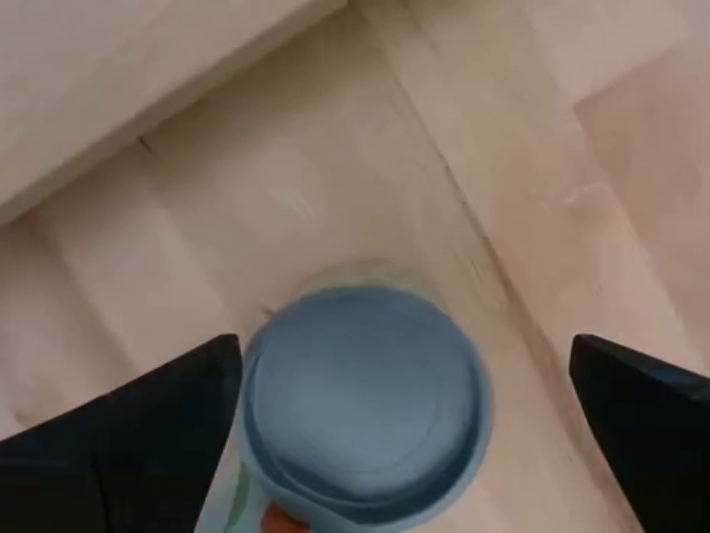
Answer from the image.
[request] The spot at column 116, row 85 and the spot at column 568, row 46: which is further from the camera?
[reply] The spot at column 568, row 46
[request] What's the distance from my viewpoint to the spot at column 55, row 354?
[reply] Around 6.7 inches
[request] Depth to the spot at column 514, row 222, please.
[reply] Around 6.3 inches
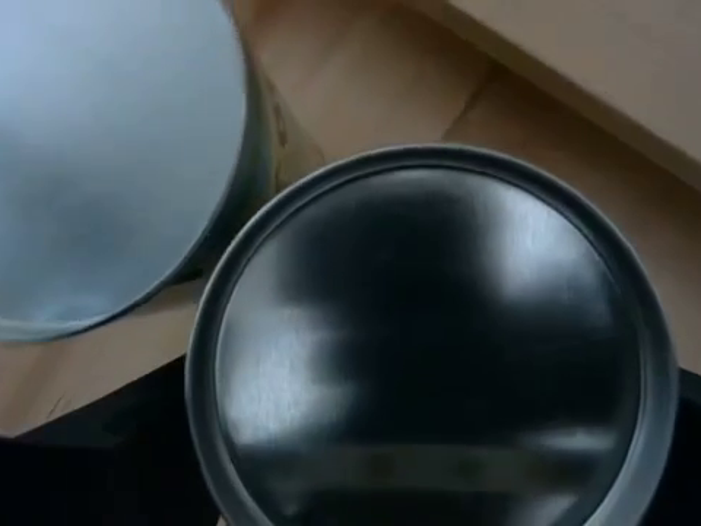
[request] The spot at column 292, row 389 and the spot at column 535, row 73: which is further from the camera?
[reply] The spot at column 535, row 73
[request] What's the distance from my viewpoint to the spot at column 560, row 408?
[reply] Around 2.5 inches
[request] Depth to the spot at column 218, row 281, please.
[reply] Around 2.8 inches
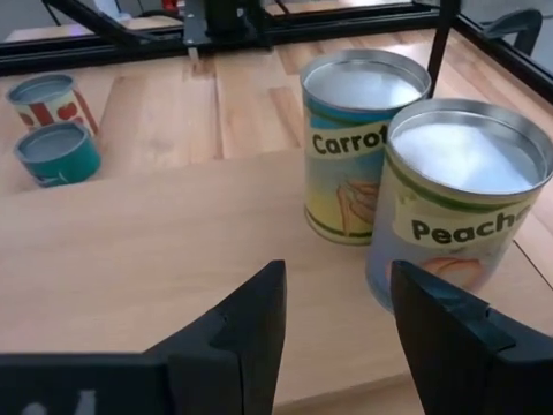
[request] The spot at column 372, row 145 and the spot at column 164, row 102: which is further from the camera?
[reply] The spot at column 164, row 102
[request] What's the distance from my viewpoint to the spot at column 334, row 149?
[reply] Around 7.7 inches
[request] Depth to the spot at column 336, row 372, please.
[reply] Around 7.1 inches
